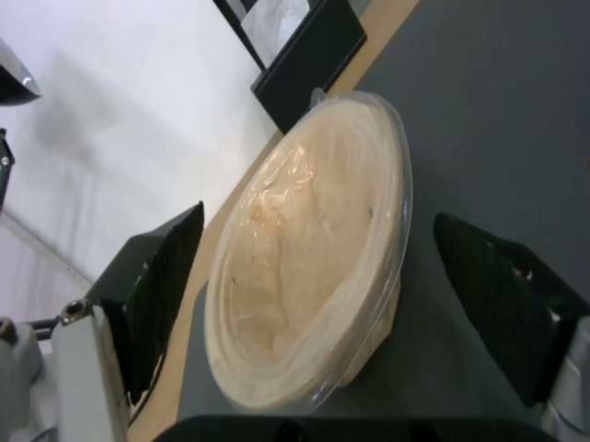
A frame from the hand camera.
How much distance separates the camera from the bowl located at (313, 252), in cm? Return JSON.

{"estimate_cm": 22.4}

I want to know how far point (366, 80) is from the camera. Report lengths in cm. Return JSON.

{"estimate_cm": 41.2}

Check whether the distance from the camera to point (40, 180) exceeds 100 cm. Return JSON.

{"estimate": false}

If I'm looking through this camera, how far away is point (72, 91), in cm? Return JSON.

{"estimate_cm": 59.3}

